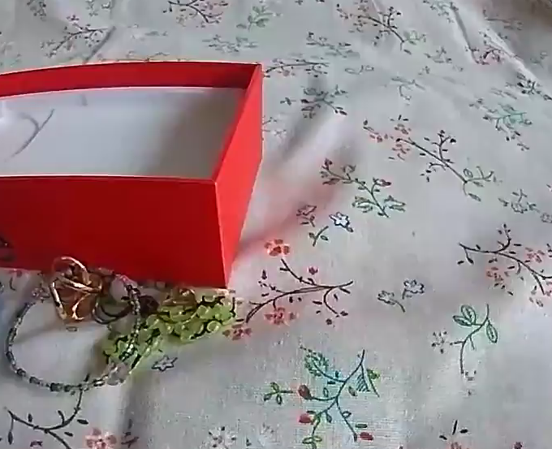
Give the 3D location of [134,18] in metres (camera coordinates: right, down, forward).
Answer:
(-0.127, -0.200, 0.432)

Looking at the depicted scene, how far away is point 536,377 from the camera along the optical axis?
18.8 centimetres

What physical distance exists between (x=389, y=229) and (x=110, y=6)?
1.178ft

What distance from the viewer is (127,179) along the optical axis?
17.0 centimetres

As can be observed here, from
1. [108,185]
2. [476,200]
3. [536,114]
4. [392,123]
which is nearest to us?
[108,185]

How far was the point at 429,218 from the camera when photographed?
0.820 ft

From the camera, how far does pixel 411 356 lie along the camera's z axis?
7.57 inches

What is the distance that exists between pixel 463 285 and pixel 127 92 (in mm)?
187

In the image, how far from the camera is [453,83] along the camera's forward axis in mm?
358

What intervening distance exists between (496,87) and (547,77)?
0.078 m

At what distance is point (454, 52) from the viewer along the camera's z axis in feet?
1.369

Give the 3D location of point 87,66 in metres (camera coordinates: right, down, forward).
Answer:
(-0.095, -0.087, 0.241)

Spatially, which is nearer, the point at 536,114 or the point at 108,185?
the point at 108,185

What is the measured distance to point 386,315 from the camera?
206 millimetres

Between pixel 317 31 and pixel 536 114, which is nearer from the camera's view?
pixel 536 114

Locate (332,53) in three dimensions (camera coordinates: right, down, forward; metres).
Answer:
(0.045, -0.143, 0.397)

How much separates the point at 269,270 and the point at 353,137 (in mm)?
114

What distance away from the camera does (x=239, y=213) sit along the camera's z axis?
0.715 ft

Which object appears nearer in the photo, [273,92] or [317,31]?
[273,92]

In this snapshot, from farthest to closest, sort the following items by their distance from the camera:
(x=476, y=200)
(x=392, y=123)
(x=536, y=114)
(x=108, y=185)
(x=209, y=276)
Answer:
(x=536, y=114)
(x=392, y=123)
(x=476, y=200)
(x=209, y=276)
(x=108, y=185)

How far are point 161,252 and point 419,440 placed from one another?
124 millimetres

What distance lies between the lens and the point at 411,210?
25.2cm

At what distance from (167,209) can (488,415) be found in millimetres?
147
